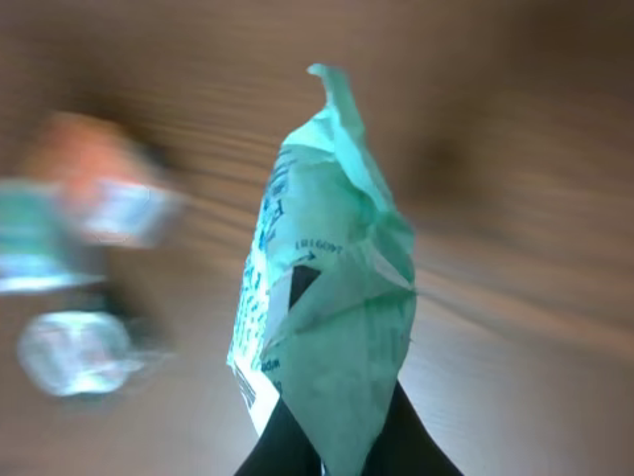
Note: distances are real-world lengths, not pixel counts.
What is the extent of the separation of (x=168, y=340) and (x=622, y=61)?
1.029 feet

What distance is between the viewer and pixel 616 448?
215mm

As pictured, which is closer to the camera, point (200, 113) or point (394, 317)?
point (394, 317)

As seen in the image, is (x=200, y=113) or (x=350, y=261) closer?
(x=350, y=261)

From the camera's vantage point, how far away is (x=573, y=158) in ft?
0.699

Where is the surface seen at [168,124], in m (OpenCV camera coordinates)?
(-0.099, -0.076, 0.289)

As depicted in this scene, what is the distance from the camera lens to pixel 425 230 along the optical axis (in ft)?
0.784

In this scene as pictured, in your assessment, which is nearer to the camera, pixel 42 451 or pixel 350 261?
pixel 350 261

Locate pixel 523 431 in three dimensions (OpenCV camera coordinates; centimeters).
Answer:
(11.3, 10.6, 22.9)

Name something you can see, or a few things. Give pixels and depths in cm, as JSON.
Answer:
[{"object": "teal packet", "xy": [334, 304], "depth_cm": 7.4}]

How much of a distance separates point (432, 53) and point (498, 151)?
0.065 m

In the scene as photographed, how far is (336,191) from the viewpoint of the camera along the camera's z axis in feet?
0.293

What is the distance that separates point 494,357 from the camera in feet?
0.759

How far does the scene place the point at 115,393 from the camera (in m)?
0.320

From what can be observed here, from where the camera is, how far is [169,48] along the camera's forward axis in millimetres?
285

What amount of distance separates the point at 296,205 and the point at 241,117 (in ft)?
0.658

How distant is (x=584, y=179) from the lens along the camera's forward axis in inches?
8.34

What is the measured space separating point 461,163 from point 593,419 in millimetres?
151
